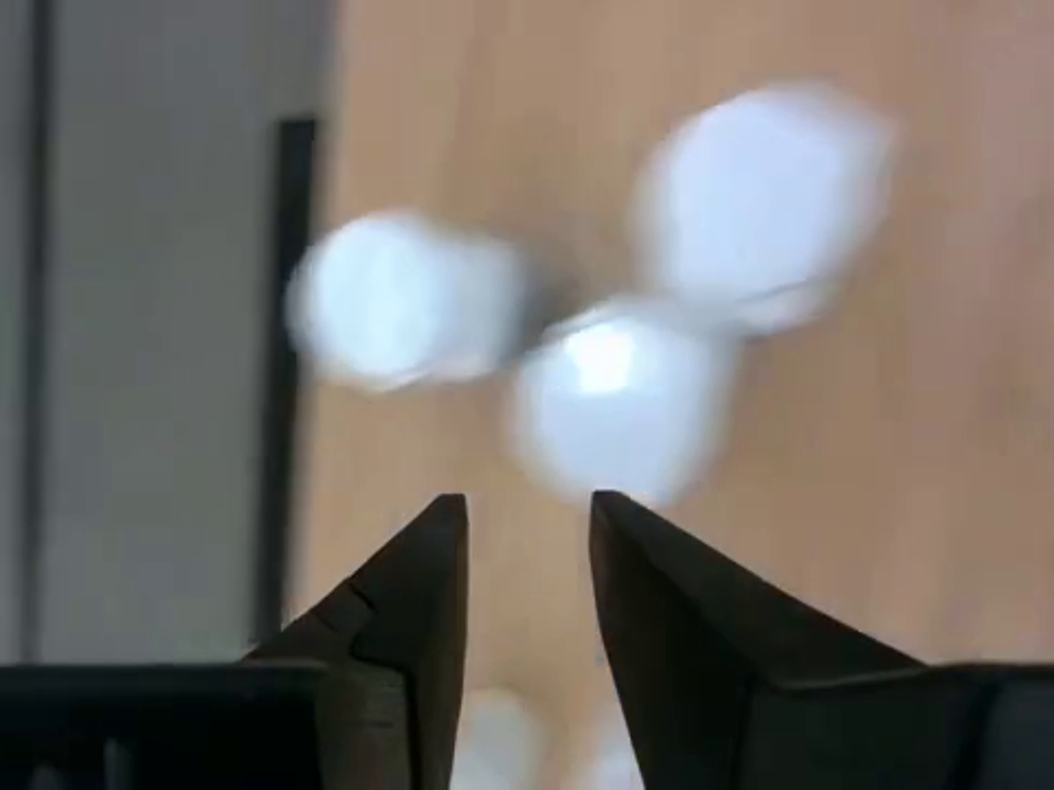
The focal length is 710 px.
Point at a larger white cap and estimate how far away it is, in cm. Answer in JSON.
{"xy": [765, 187], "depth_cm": 15.6}
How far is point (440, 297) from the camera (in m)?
0.167
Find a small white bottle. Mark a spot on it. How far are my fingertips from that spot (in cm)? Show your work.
Where the fingertips would meet: at (527, 527), depth ≈ 11.0 cm
Small white bottle: at (407, 288), depth ≈ 16.9 cm
Ahead = object depth − fingertip depth = 16.9 − 11.0 = 5.9 cm
Right of the fingertips ≈ -2.3 cm
Down from the fingertips ≈ -4.6 cm
Straight-line distance = √(ahead² + right² + down²) = √(5.9² + (-2.3)² + (-4.6)²) = 7.8 cm
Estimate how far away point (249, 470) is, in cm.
127.8
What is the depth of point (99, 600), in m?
1.454
